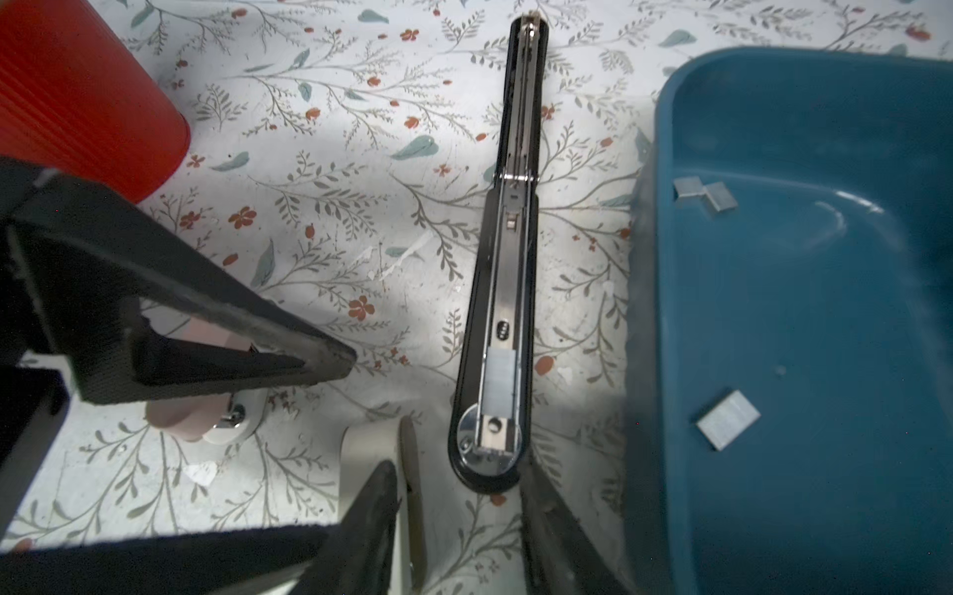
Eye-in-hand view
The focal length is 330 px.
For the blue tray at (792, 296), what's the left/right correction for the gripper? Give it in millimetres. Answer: right by 172 millimetres
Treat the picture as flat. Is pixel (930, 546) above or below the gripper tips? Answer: below
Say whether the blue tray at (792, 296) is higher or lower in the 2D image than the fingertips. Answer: higher
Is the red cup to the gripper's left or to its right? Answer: left
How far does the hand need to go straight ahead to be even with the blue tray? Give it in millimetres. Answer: about 87 millimetres
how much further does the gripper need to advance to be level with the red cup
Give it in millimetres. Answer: about 152 millimetres
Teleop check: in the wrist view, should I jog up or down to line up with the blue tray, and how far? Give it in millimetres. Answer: up by 8 millimetres
